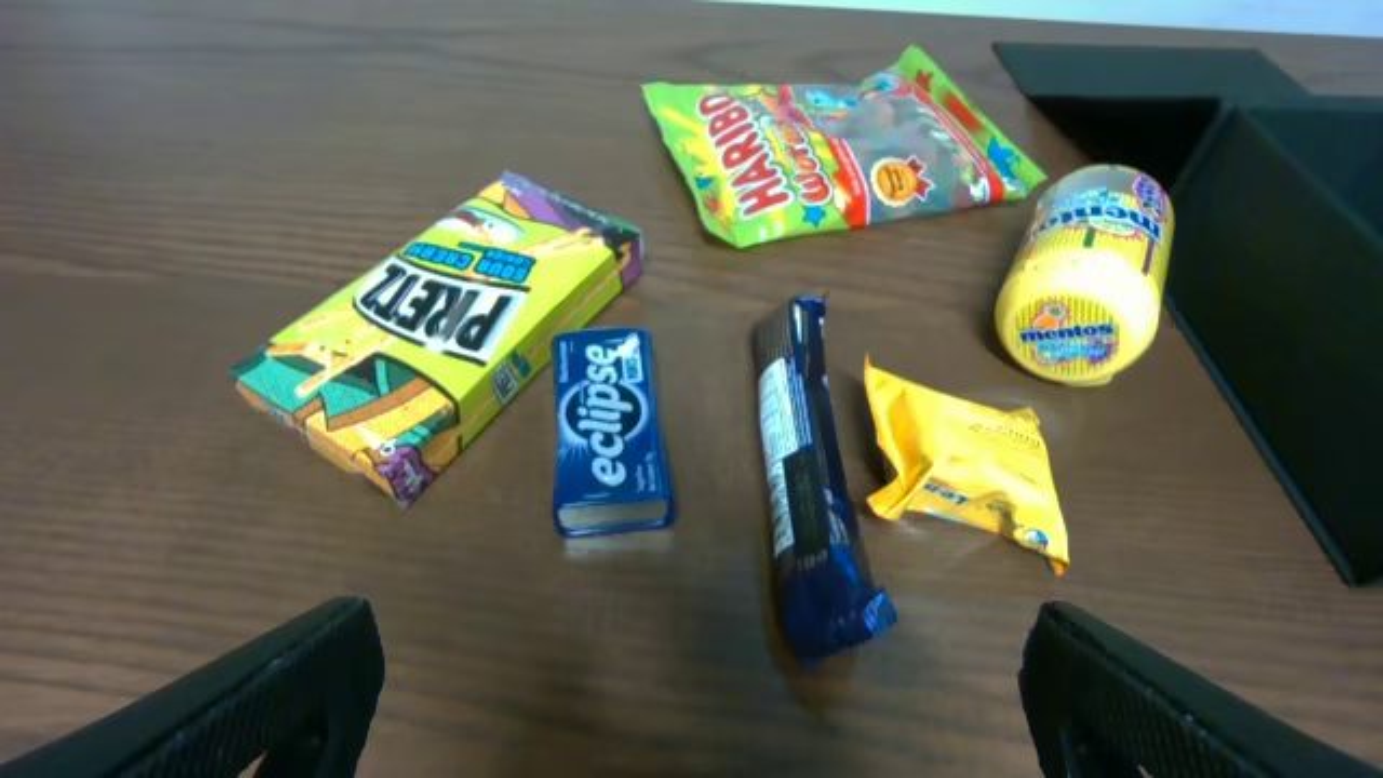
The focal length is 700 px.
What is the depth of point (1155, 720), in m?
0.07
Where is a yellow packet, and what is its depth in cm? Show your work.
Location: (962, 446)
Endpoints: (949, 520), (984, 406)
Span in the image = √((984 - 949)² + (520 - 406)²) = 119 px
Real span ≈ 4.0 cm
Depth = focal length · real span / span in the image = 700 · 4.0 / 119 = 23.5 cm
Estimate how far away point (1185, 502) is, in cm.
25.6
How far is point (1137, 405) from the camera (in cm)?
28.7
